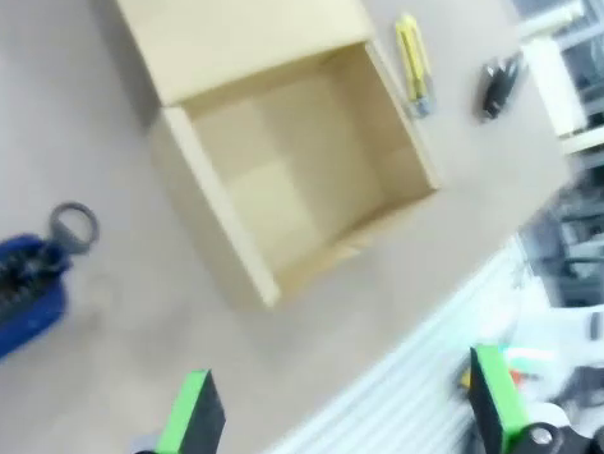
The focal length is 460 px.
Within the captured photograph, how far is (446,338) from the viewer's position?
766mm

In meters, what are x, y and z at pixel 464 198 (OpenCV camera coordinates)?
(0.231, -0.041, 0.633)

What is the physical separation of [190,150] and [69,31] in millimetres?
196

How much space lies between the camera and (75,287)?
0.37 m

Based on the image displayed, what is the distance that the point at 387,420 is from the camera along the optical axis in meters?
0.68

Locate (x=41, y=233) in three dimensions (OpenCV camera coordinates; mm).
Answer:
(-226, 4, 358)

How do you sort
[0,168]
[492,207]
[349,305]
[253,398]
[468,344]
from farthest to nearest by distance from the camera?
[468,344] → [492,207] → [349,305] → [253,398] → [0,168]

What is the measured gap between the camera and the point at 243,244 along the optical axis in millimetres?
364

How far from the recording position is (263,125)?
18.96 inches

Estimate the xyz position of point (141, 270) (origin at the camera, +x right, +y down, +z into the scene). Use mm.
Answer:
(-146, 39, 401)

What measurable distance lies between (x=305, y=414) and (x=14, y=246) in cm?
33.3

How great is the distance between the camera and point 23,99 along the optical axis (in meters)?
0.36

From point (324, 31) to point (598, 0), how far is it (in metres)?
3.65

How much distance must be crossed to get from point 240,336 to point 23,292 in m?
0.22

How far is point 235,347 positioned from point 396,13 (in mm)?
497

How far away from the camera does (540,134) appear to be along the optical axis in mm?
775

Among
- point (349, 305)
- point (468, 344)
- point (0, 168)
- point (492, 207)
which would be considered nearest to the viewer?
point (0, 168)

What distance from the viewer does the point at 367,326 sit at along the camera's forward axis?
522mm

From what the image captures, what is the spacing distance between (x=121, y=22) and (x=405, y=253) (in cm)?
42.0

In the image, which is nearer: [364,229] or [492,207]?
[364,229]

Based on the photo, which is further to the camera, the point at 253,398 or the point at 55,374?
the point at 253,398

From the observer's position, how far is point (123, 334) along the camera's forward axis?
385 mm
